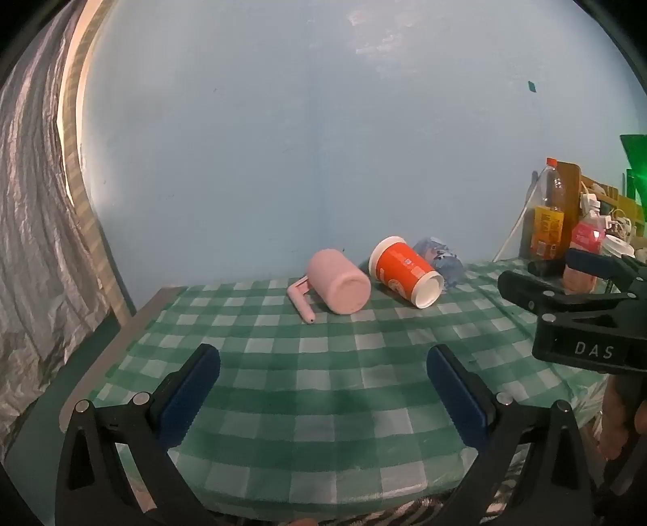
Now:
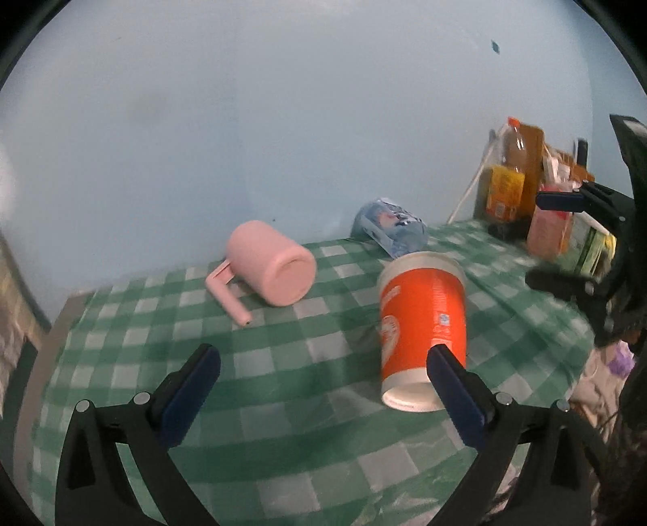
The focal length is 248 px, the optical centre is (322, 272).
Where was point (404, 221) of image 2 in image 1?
[441, 256]
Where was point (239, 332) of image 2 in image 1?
[307, 325]
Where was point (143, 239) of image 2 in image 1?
[237, 253]
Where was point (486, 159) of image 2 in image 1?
[529, 200]
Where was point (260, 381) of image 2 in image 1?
[316, 356]
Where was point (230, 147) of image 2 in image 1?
[311, 190]
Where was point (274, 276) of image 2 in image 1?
[336, 290]
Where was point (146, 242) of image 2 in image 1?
[240, 255]
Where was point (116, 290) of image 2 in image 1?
[208, 288]
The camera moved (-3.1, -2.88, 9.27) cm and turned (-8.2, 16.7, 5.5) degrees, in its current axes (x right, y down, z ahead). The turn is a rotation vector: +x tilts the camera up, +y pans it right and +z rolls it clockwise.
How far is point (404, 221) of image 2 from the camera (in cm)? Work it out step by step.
Match in image 1: (441, 256)
Lens distortion: too large to triangulate
Depth ≈ 32.0 cm
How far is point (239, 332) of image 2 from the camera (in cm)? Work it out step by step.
Match in image 1: (307, 325)
Lens distortion: small
Without the rotation = (307, 325) rotated by (8.2, -16.7, -5.5) degrees = (236, 295)
Shift in y = 295 - 332 = -37 px
Pixels from centre = 295 - 272 = 23 px
Depth = (focal length · move down - pixels from centre · move ahead) / shift = (248 · (-2.88) - 23 · 9.27) / (-37) = (-714.24 - 213.21) / (-37) = -927.45 / (-37) = 25.1 cm
